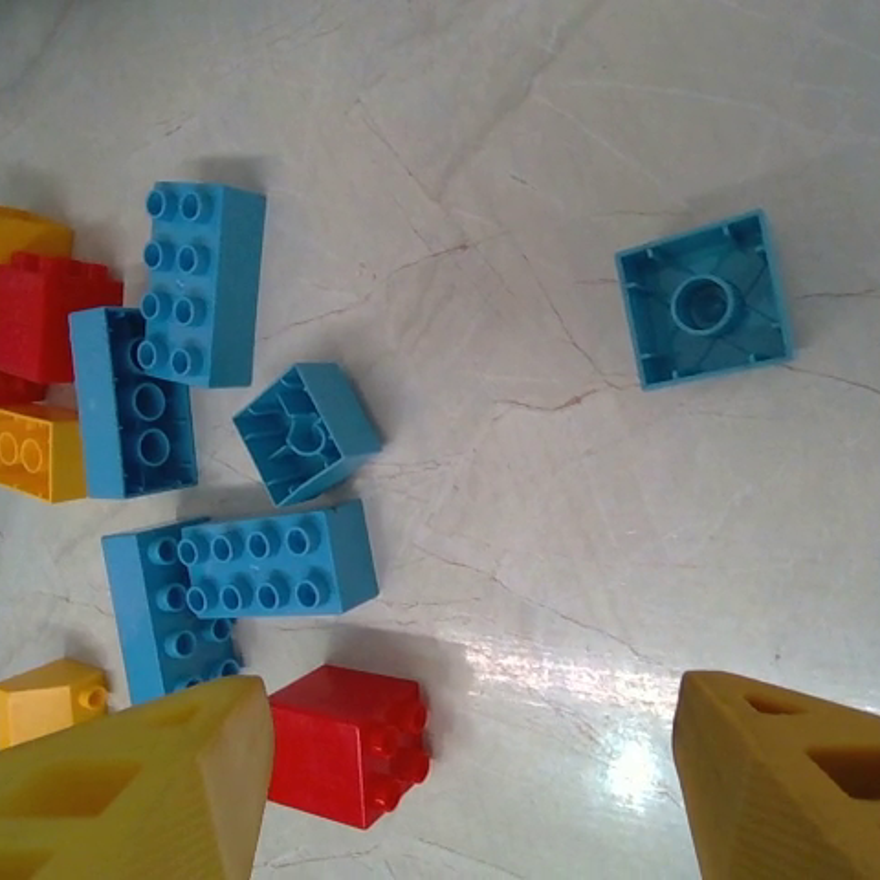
Query: Does a band rising from the image's bottom edge touch the red two-stud brick at x=351, y=752 before it touches the blue square brick at x=307, y=431?
Result: yes
Query: Bucketing x into two bins where bin 0 is the left half, which does the blue square brick at x=307, y=431 fall in, column 1 or column 0?
Result: column 0
Query: Splitting the image down the middle and listing items per half, on which half's list, right or left, does the blue square brick at x=307, y=431 not appear?
Result: right
